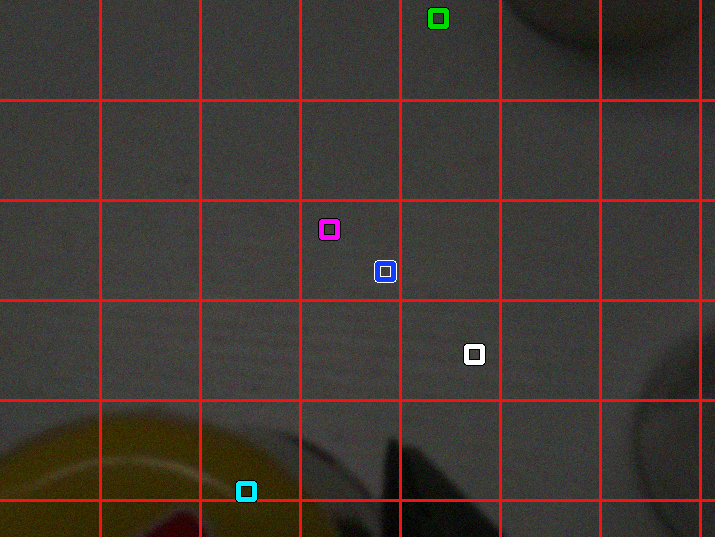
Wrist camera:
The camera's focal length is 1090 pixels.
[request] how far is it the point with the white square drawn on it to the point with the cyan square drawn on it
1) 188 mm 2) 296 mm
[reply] 1
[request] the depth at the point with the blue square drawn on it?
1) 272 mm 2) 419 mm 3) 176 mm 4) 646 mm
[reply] 1
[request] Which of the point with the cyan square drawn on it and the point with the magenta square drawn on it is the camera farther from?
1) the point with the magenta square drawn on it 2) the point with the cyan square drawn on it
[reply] 1
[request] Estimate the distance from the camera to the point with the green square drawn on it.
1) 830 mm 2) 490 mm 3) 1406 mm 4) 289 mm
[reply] 4
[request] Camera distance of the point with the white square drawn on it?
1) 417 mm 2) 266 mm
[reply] 2
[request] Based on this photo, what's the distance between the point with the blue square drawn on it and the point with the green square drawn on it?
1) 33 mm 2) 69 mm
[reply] 2
